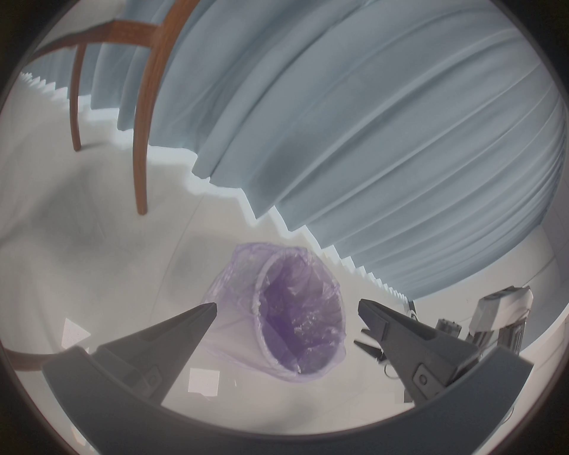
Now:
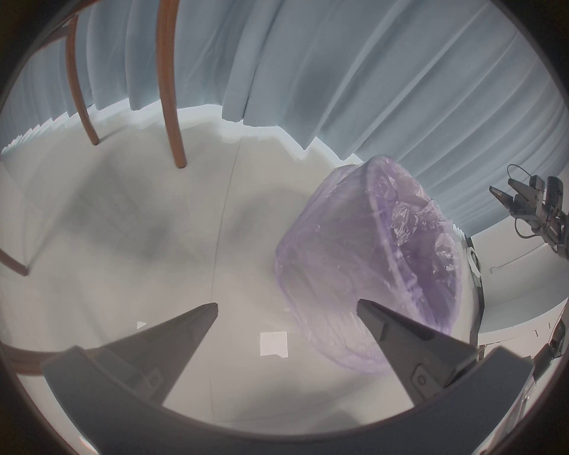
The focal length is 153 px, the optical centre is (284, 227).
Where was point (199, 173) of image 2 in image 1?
[156, 224]
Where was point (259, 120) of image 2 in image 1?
[224, 182]
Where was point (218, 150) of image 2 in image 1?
[178, 203]
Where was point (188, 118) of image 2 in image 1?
[164, 157]
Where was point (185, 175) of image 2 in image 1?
[144, 222]
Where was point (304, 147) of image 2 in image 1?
[256, 217]
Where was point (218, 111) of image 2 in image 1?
[192, 160]
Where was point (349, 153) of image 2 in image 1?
[299, 226]
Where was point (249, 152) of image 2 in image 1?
[206, 211]
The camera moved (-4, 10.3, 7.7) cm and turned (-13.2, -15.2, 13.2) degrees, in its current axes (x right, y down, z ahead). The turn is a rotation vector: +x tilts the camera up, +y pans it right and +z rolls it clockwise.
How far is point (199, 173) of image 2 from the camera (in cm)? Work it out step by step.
Same point in image 1: (156, 224)
Lens distortion: too large to triangulate
Depth by eye: about 32.8 cm
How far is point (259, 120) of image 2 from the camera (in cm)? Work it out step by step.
Same point in image 1: (224, 182)
Lens distortion: too large to triangulate
Depth by eye: about 41.7 cm
